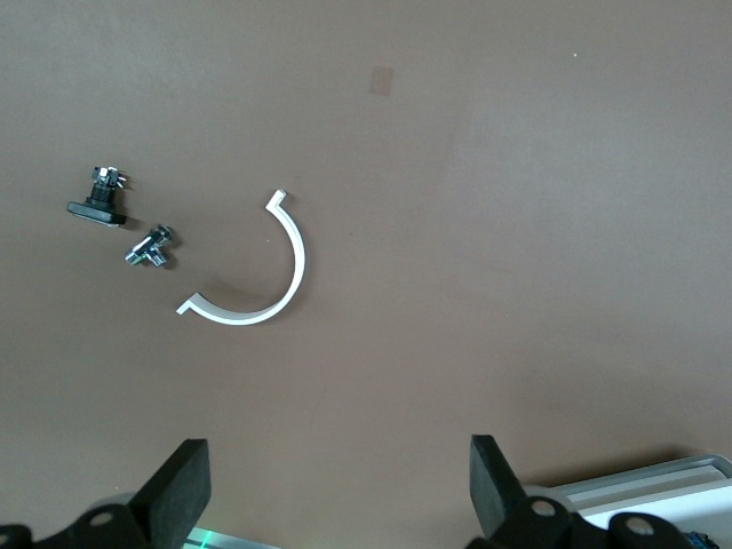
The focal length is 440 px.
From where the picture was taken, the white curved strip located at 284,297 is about 54.2cm away.
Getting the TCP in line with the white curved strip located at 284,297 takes 9.5cm to the left and 0.7cm up.
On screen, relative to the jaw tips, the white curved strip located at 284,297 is higher.
